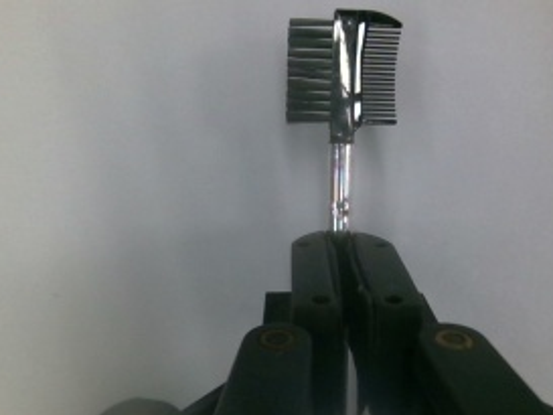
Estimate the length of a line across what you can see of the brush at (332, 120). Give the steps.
True size ≈ 2.2 cm
Endpoints: (286, 119), (393, 122)
Size in pixels = √((393 − 286)² + (122 − 119)²) = 107 px
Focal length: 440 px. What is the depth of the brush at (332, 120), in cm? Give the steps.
Depth = focal length × true size / size in pixels = 440 × 2.2 / 107 = 9.0 cm
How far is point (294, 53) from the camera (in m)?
0.088
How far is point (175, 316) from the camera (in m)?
0.126
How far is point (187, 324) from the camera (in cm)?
12.6
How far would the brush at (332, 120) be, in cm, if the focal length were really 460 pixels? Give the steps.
Depth = focal length × true size / size in pixels = 460 × 2.2 / 107 = 9.5 cm
